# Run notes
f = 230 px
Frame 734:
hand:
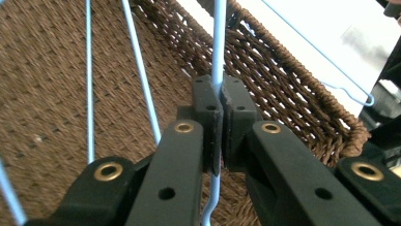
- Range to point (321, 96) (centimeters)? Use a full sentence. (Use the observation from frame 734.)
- The distance from the camera to point (321, 96) is 19.2 cm.
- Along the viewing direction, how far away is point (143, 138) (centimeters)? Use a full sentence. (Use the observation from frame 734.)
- Relative to the camera, point (143, 138) sits at a depth of 23.6 cm.
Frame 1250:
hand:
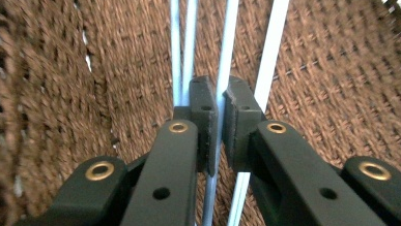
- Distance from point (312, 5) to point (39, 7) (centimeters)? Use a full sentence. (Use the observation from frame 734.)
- The Euclidean distance from point (39, 7) to point (312, 5) measures 46.0 cm.
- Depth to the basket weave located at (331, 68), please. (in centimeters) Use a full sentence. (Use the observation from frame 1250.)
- The photo places the basket weave located at (331, 68) at a depth of 18.2 cm.
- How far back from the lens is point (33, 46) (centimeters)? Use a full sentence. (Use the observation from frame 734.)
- Point (33, 46) appears at a camera distance of 22.8 cm.
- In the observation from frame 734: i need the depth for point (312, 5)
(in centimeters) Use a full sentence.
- Point (312, 5) appears at a camera distance of 44.9 cm.
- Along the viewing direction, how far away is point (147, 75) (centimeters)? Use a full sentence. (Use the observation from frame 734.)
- The estimated depth of point (147, 75) from the camera is 26.3 cm.
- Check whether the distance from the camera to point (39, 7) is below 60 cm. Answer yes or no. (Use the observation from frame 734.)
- yes
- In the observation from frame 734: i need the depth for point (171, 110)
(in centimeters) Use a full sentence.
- The camera sees point (171, 110) at a depth of 25.9 cm.
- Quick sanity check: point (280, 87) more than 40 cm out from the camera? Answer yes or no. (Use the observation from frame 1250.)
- no
